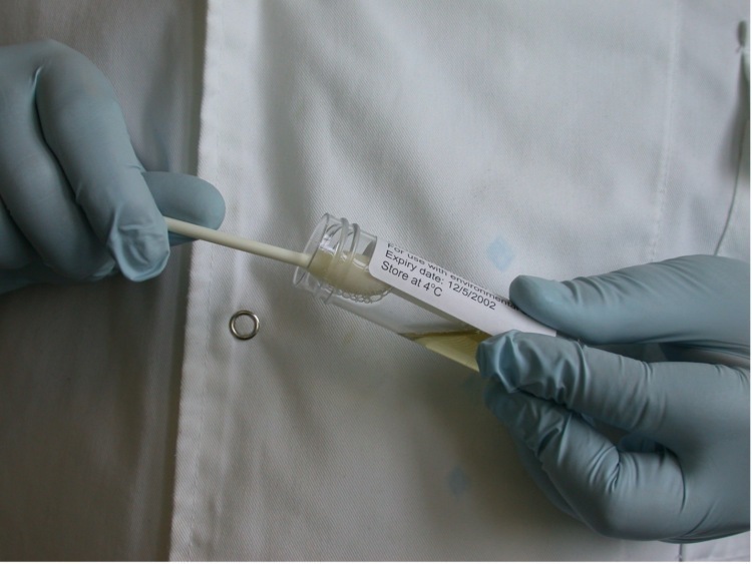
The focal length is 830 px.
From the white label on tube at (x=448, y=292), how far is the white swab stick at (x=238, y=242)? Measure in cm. About 6.4 cm.
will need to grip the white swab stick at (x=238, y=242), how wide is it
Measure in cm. About 0.3 cm.
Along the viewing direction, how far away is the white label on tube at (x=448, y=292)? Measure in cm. About 24.9 cm.
